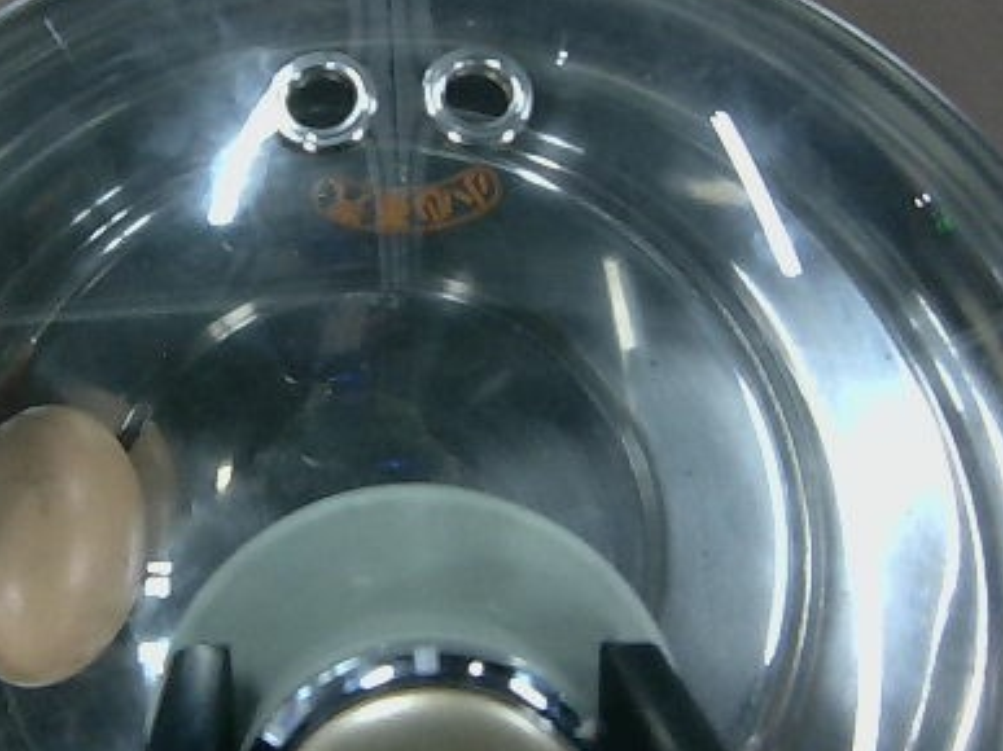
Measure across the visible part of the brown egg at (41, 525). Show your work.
True span ≈ 5.7 cm
Edges: (41, 407), (41, 684)
Span in the image = 684 − 407 = 277 px
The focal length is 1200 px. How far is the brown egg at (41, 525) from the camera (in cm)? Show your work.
Depth = focal length × true span ÷ span in the image = 1200 × 5.7 ÷ 277 = 24.7 cm
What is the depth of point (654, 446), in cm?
27.6
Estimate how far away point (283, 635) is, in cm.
14.8
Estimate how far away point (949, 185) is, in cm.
20.0
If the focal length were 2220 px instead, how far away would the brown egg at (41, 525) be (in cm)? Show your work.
Depth = focal length × true span ÷ span in the image = 2220 × 5.7 ÷ 277 = 45.7 cm
